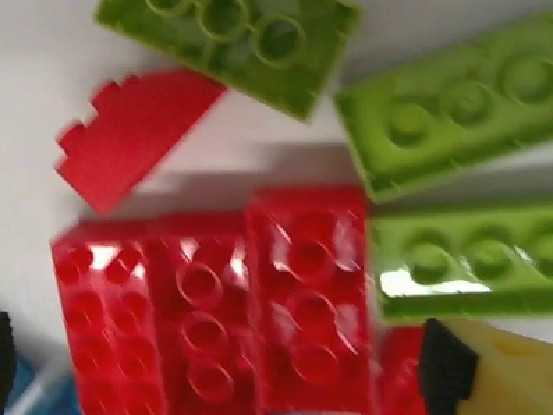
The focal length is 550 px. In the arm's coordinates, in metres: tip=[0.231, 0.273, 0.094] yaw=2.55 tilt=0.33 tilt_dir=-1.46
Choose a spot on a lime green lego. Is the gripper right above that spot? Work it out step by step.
Lime green lego: at (243, 22)
Going straight down, the gripper lands at: (264, 226)
Offset right in the image ~ -0.006 m
Offset up in the image ~ 0.054 m
Image right, in the arm's axes = (cos(yaw), sin(yaw)) = (cos(2.55), sin(2.55)) = (-0.830, 0.558)
Image up, in the arm's axes = (-sin(yaw), cos(yaw)) = (-0.558, -0.830)
Move = offset right * image right + offset up * image up = -0.006 * (-0.830, 0.558) + 0.054 * (-0.558, -0.830) = (-0.025, -0.048) m
Goal = tip + move = (0.231, 0.273) + (-0.025, -0.048) = (0.206, 0.225) m
Length of the move = sqrt((-0.025)**2 + (-0.048)**2) = 0.054 m
Lined up (within 0.02 m)? 0.054 >= 0.02, so no
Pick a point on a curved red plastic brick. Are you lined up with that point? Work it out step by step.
Curved red plastic brick: at (146, 112)
Going straight down, the gripper lands at: (264, 226)
Offset right in the image ~ -0.029 m
Offset up in the image ~ 0.031 m
Image right, in the arm's axes = (cos(yaw), sin(yaw)) = (cos(2.55), sin(2.55)) = (-0.830, 0.558)
Image up, in the arm's axes = (-sin(yaw), cos(yaw)) = (-0.558, -0.830)
Move = offset right * image right + offset up * image up = -0.029 * (-0.830, 0.558) + 0.031 * (-0.558, -0.830) = (0.007, -0.042) m
Goal = tip + move = (0.231, 0.273) + (0.007, -0.042) = (0.238, 0.231) m
Length of the move = sqrt(0.007**2 + (-0.042)**2) = 0.043 m
Lined up (within 0.02 m)? 0.043 >= 0.02, so no
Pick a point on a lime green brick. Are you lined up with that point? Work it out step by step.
Lime green brick: at (552, 255)
Going straight down, the gripper lands at: (264, 226)
Offset right in the image ~ 0.077 m
Offset up in the image ~ -0.007 m
Image right, in the arm's axes = (cos(yaw), sin(yaw)) = (cos(2.55), sin(2.55)) = (-0.830, 0.558)
Image up, in the arm's axes = (-sin(yaw), cos(yaw)) = (-0.558, -0.830)
Move = offset right * image right + offset up * image up = 0.077 * (-0.830, 0.558) + (-0.007) * (-0.558, -0.830) = (-0.060, 0.049) m
Goal = tip + move = (0.231, 0.273) + (-0.060, 0.049) = (0.171, 0.322) m
Length of the move = sqrt((-0.060)**2 + 0.049**2) = 0.077 m
Lined up (within 0.02 m)? 0.077 >= 0.02, so no
